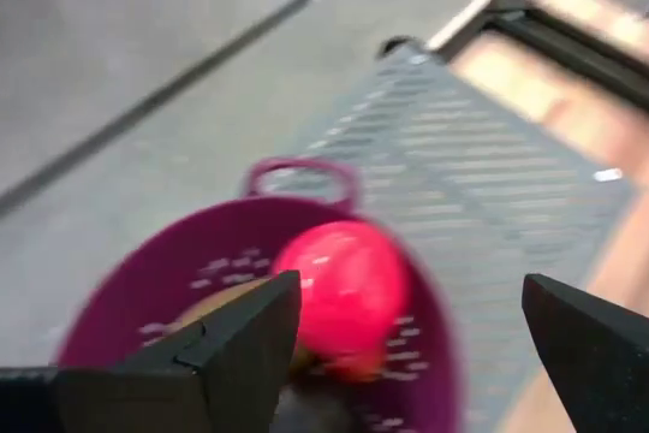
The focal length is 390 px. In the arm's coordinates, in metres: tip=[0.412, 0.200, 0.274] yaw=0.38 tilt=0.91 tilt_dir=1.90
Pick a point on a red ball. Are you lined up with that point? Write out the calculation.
Red ball: pixel (340, 289)
Where the gripper would land if lowered straight down: (391, 350)
Gap right in the picture ≈ -0.021 m
Gap up in the picture ≈ 0.014 m
Picture right, in the arm's axes = (cos(yaw), sin(yaw)) = (cos(0.38), sin(0.38)) = (0.929, 0.371)
Picture up, in the arm's axes = (-sin(yaw), cos(yaw)) = (-0.371, 0.929)
Move = gap right · picture right + gap up · picture up = -0.021 · (0.929, 0.371) + 0.014 · (-0.371, 0.929) = (-0.025, 0.005) m
New position = tip + move = (0.412, 0.200) + (-0.025, 0.005) = (0.387, 0.205) m
Distance to move = √((-0.025)² + 0.005²) = 0.025 m
Lined up (within 0.02 m)? 0.025 ≥ 0.02, so no
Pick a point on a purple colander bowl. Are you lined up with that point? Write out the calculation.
Purple colander bowl: pixel (134, 300)
Where the gripper would land if lowered straight down: (391, 350)
Gap right in the picture ≈ -0.110 m
Gap up in the picture ≈ 0.017 m
Picture right, in the arm's axes = (cos(yaw), sin(yaw)) = (cos(0.38), sin(0.38)) = (0.929, 0.371)
Picture up, in the arm's axes = (-sin(yaw), cos(yaw)) = (-0.371, 0.929)
Move = gap right · picture right + gap up · picture up = -0.110 · (0.929, 0.371) + 0.017 · (-0.371, 0.929) = (-0.108, -0.025) m
New position = tip + move = (0.412, 0.200) + (-0.108, -0.025) = (0.304, 0.175) m
Distance to move = √((-0.108)² + (-0.025)²) = 0.111 m
Lined up (within 0.02 m)? 0.111 ≥ 0.02, so no
